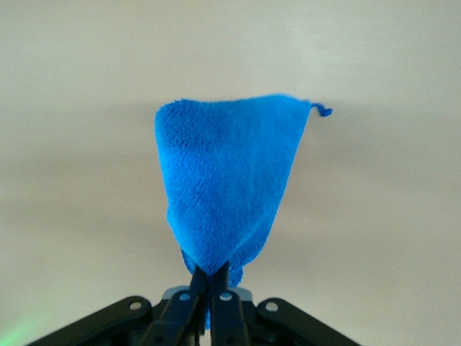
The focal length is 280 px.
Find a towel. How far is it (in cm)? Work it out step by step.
Position in the image: (226, 151)
Edge pixels: (155, 137), (280, 200)
Apparent size = sqrt((280 - 155)**2 + (200 - 137)**2) = 140 px
True size ~ 6.9 cm
Distance from the camera = focal length * true size / apparent size = 280 * 6.9 / 140 = 13.8 cm
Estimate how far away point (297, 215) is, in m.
0.432
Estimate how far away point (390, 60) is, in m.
0.344
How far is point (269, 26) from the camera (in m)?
0.354
